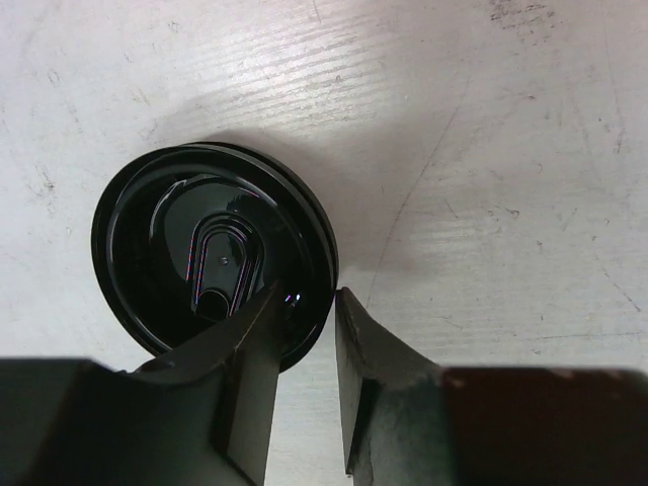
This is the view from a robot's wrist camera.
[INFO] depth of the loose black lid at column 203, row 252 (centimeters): 16.0
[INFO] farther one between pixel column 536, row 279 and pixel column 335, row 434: pixel column 335, row 434
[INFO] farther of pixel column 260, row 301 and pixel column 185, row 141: pixel column 185, row 141
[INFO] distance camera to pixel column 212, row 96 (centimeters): 14.7
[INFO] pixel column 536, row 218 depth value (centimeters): 14.5
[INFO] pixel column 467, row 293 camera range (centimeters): 16.2
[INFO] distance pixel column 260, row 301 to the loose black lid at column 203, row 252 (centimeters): 5.1
